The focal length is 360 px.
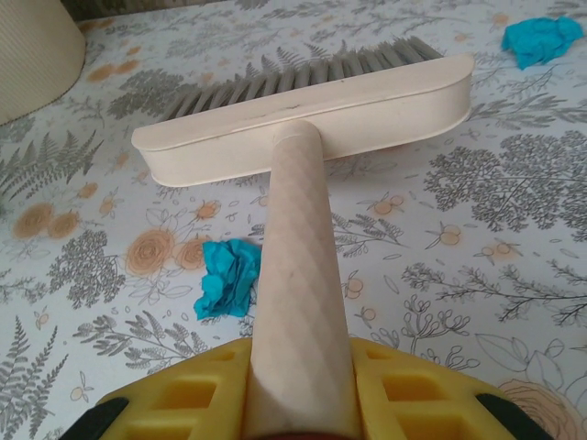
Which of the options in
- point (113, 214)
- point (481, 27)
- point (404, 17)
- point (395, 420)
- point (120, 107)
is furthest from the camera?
point (120, 107)

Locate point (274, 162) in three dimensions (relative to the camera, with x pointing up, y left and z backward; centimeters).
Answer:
(2.1, 0.8, -13.5)

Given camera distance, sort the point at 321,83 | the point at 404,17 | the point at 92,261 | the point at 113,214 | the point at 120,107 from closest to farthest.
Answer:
the point at 321,83
the point at 92,261
the point at 113,214
the point at 404,17
the point at 120,107

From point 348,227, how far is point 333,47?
0.740 feet

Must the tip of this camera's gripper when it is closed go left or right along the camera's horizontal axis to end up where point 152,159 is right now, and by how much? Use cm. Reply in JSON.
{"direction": "left", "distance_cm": 6.6}

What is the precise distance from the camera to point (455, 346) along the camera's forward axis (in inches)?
7.44

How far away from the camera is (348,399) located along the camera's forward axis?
70 mm

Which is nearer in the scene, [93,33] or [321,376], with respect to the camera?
[321,376]

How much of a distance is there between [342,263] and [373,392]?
0.543 ft

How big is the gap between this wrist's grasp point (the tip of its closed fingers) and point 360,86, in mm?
111

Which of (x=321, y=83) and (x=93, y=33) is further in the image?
(x=93, y=33)

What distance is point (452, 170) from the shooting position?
0.824 feet

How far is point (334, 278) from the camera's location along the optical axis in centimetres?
9.2

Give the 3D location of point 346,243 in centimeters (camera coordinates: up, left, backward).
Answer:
(-1.6, -3.3, -24.0)

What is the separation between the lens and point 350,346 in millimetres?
86

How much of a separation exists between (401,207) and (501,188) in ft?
0.215

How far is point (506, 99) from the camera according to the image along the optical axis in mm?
276

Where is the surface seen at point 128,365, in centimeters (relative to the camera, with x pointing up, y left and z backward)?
(-9.4, 10.8, -22.9)

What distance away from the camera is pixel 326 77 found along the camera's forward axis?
18.1 centimetres

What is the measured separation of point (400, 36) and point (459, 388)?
0.367 metres

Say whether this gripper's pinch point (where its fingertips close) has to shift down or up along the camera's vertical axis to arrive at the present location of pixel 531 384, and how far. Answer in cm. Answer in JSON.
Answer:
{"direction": "down", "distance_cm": 4.4}

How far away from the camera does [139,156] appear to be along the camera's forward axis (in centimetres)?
34.9

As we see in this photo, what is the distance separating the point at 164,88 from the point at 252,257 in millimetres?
280

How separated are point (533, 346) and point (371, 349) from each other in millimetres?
145

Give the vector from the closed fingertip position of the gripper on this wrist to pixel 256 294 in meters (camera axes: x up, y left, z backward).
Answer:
(-0.013, 0.027, -0.141)

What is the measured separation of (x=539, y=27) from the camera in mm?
281

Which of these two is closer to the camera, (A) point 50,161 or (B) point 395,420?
(B) point 395,420
